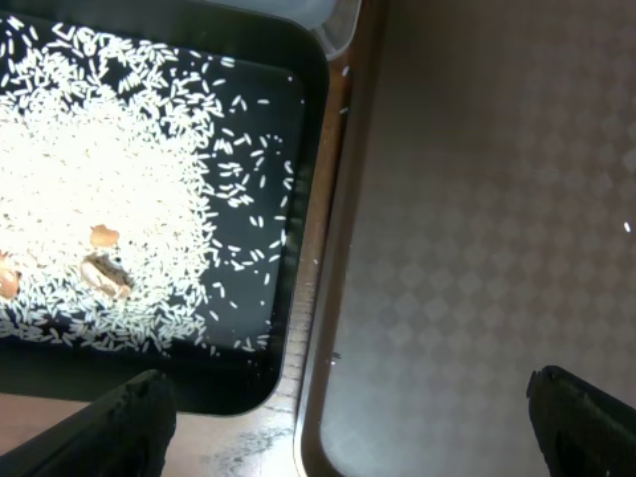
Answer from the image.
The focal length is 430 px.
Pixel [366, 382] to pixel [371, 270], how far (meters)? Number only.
0.065
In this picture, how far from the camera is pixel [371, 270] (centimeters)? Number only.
24.4
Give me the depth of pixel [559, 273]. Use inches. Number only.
9.8
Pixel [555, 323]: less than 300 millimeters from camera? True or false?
True.
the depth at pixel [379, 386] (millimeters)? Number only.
249
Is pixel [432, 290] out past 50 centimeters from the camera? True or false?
False.
